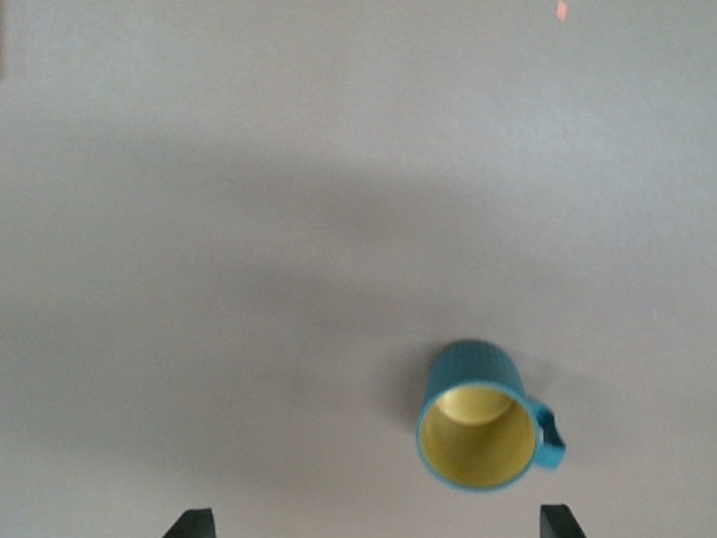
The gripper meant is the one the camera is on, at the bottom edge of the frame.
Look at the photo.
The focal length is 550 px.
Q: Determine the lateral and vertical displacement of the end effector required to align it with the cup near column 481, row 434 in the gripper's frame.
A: right 6.6 cm and down 6.6 cm
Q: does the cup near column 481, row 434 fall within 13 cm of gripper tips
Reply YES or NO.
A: NO
